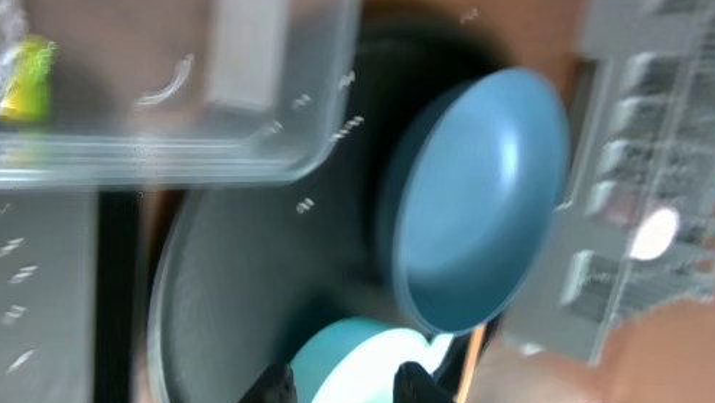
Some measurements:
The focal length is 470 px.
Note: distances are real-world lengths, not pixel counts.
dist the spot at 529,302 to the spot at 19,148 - 48.2 cm.
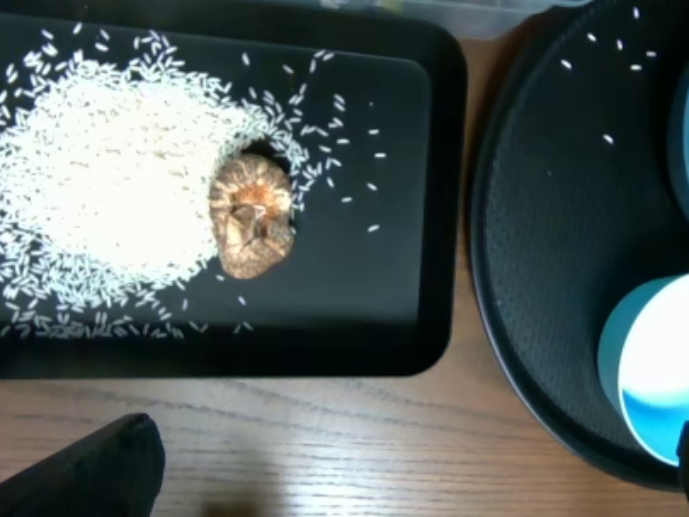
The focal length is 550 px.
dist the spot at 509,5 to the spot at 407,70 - 8.6 cm.
